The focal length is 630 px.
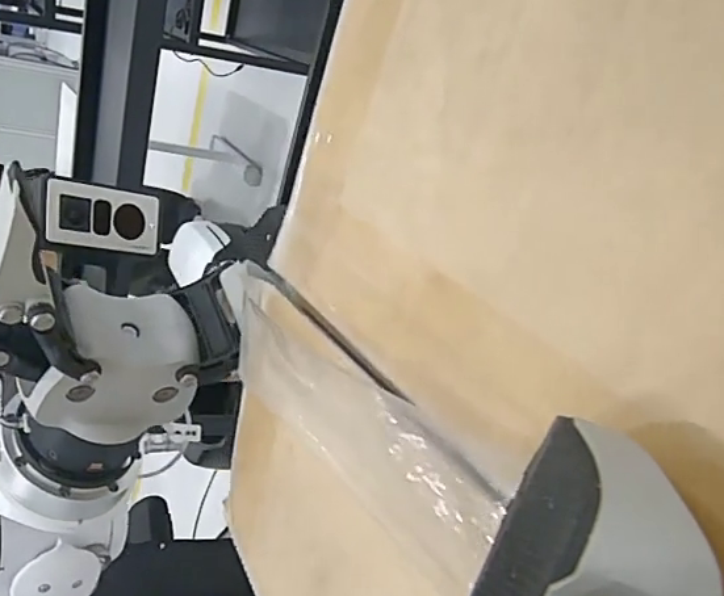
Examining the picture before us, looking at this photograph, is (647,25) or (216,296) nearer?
(647,25)

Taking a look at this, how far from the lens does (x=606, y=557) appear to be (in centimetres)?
7.8

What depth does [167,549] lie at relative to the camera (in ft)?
2.621

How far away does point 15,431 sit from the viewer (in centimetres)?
27.7

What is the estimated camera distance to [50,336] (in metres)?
0.223

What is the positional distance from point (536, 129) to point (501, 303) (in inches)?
1.33

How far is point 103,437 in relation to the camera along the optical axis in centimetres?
26.8

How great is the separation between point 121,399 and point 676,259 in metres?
0.221

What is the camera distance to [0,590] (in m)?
0.306

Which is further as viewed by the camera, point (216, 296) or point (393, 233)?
point (216, 296)

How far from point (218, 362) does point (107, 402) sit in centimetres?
5.1

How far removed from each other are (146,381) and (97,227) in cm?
10.2

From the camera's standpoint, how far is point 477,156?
0.145 metres

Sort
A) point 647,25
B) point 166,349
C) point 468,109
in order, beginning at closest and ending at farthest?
point 647,25 → point 468,109 → point 166,349

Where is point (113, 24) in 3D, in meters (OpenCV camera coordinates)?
(-0.263, -0.287, 0.670)

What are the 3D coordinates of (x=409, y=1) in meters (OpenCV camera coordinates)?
(0.010, -0.073, 0.172)

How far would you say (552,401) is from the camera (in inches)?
4.77

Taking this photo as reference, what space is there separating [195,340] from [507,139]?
0.175 m

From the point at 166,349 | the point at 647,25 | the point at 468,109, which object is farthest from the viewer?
the point at 166,349

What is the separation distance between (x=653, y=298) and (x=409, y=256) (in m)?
0.064

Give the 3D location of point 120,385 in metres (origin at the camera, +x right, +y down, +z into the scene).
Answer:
(-0.102, 0.037, 0.253)

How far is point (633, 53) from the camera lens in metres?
0.117
